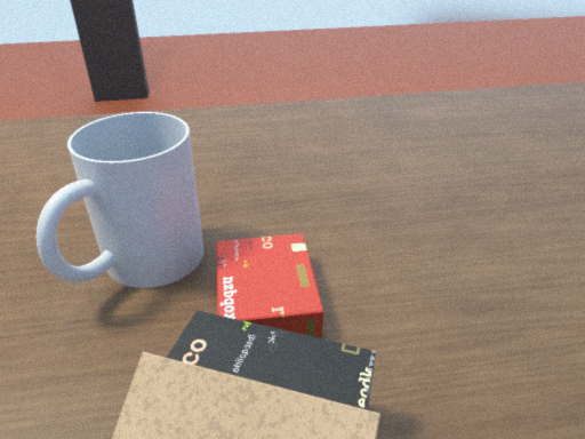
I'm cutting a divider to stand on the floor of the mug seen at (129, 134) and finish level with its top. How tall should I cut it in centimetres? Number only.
9
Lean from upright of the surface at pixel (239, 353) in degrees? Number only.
90
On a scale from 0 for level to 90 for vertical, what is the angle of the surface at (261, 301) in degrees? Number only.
0
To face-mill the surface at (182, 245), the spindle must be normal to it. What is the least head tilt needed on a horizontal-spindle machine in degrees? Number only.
1
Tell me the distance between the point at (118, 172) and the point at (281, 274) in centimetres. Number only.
11
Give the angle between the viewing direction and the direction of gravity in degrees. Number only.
55
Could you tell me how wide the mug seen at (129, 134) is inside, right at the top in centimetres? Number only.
7
